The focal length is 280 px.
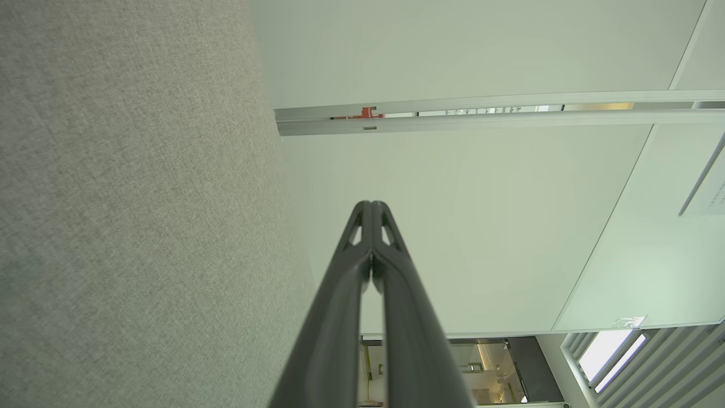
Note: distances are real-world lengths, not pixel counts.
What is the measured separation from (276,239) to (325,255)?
0.62 meters

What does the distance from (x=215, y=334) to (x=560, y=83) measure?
0.81m

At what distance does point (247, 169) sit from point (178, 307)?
0.15m

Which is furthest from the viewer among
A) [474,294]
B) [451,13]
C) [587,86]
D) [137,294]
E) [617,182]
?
[474,294]

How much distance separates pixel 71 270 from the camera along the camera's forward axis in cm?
12.5

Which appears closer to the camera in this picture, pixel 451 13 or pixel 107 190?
pixel 107 190

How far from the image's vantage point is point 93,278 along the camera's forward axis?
13.5cm

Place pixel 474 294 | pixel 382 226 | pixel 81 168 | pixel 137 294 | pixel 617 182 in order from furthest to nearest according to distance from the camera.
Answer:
pixel 474 294 → pixel 617 182 → pixel 137 294 → pixel 81 168 → pixel 382 226

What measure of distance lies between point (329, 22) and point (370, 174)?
0.39 metres

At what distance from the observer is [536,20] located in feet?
1.86

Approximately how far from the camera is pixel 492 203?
0.82m

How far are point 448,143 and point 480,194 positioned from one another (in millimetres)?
190

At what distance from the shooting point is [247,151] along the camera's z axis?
29.3 cm

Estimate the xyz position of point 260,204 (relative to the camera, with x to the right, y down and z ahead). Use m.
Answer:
(-0.118, 0.011, 0.319)

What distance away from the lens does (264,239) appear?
325 millimetres

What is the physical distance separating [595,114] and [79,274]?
3.048ft

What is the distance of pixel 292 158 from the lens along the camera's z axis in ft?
2.57

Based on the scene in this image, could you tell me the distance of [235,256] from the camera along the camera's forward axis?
0.26 metres

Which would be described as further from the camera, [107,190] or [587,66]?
[587,66]

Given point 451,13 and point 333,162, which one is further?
point 333,162

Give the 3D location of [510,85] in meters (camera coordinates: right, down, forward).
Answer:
(0.351, -0.257, 0.641)

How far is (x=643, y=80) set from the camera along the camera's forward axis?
2.015ft

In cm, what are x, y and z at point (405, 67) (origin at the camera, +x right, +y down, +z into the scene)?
(10.2, -29.9, 64.3)
